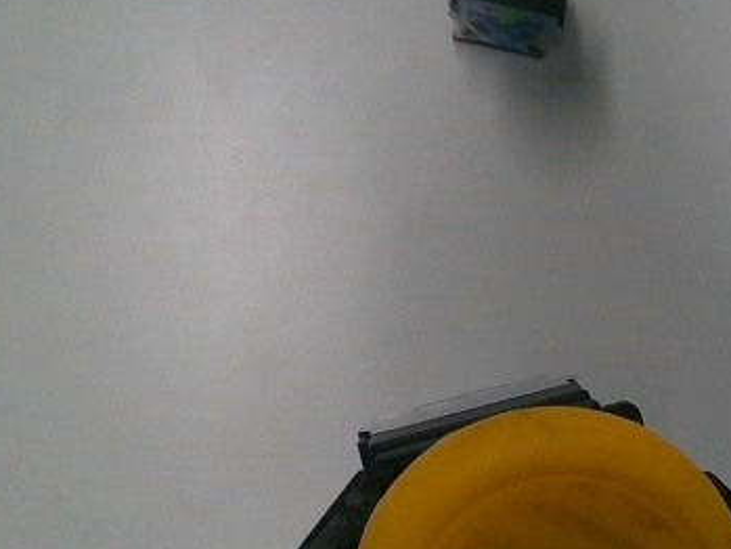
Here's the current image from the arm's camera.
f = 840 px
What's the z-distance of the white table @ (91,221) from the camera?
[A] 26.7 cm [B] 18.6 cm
A
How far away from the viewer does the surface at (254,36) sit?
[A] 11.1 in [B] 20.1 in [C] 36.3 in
A
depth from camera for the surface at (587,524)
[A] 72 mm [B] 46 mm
A
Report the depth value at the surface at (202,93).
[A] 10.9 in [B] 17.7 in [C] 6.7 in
A
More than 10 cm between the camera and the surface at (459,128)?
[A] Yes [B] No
A
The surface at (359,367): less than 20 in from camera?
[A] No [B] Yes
B
